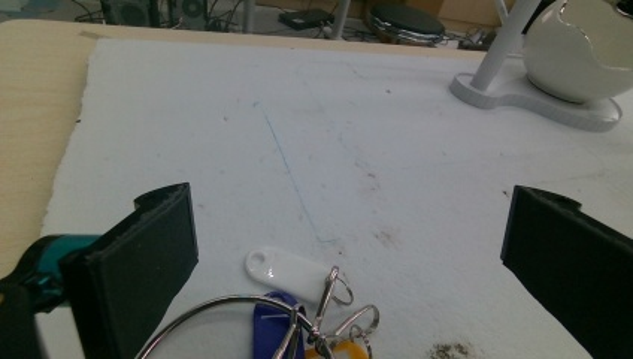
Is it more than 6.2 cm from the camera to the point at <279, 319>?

yes

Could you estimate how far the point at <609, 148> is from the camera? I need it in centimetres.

About 36.4 cm.

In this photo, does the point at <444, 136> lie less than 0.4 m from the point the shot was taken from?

yes

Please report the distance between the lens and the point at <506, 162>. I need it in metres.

Around 0.297 m.

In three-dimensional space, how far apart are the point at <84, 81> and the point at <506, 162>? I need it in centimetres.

The distance is about 38.6 cm.

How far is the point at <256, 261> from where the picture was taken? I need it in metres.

Its depth is about 0.174 m.

